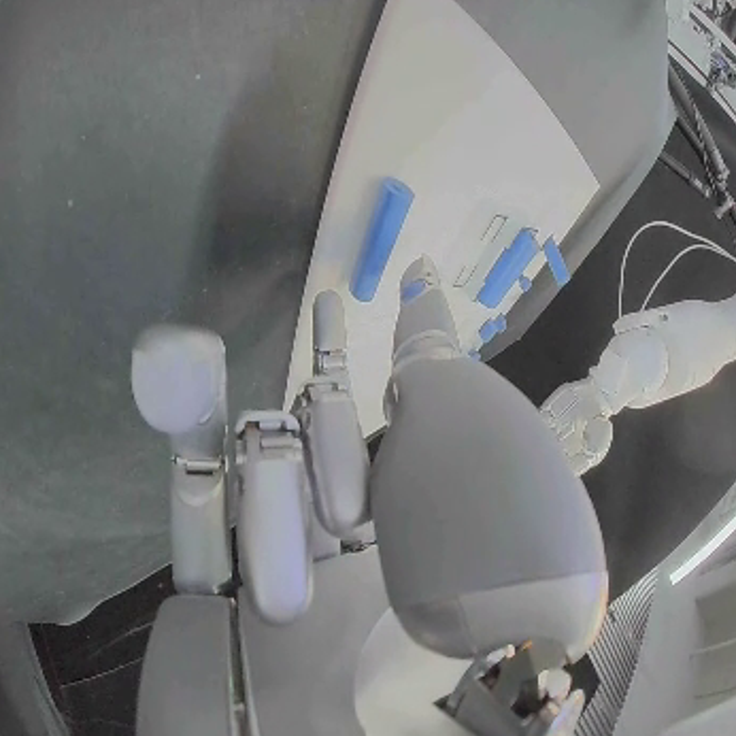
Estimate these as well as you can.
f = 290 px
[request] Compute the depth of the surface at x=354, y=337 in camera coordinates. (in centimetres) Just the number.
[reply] 19.8
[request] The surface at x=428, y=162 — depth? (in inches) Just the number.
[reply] 4.7
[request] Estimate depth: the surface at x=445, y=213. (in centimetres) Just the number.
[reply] 15.3
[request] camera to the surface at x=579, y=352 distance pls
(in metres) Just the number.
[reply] 0.706
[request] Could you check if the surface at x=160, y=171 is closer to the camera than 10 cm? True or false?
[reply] True
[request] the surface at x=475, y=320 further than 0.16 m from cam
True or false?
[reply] True
